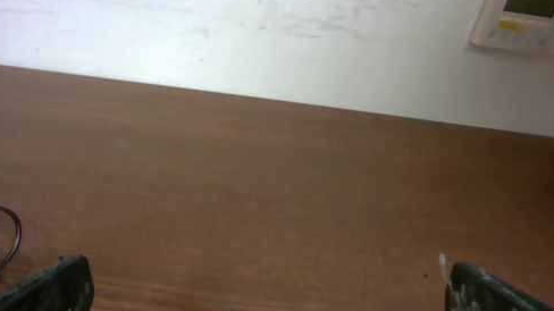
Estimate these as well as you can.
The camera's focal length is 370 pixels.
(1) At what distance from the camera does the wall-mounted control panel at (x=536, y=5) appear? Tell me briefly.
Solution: Roughly 532 millimetres from the viewpoint.
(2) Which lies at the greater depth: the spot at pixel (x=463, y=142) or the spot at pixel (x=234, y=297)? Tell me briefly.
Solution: Looks like the spot at pixel (x=463, y=142).
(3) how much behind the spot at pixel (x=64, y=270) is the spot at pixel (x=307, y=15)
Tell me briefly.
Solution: By about 472 millimetres.
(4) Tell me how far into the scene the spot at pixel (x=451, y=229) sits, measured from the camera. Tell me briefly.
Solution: It's about 395 millimetres away.
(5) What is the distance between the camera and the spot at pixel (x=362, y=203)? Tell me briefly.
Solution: Somewhere near 414 millimetres.
